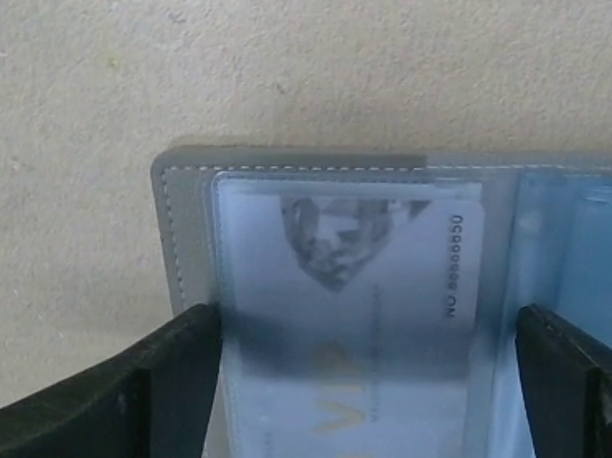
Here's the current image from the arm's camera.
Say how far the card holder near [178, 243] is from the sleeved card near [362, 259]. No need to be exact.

4 cm

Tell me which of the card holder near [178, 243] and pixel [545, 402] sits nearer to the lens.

Pixel [545, 402] is nearer.

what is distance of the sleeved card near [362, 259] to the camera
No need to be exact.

Estimated at 14 cm.

